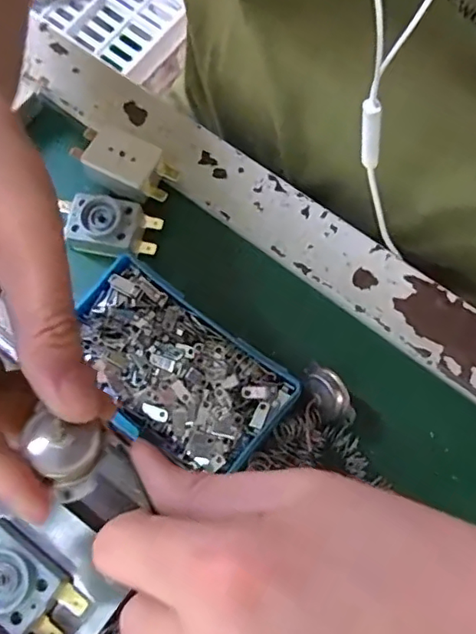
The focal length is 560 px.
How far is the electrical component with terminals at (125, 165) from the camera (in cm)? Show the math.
Edges: (71, 151), (167, 194)
Actual span ≈ 5.8 cm
Apparent span = √((167 − 71)² + (194 − 151)²) = 105 px
Depth = focal length × actual span / apparent span = 560 × 5.8 / 105 = 30.9 cm
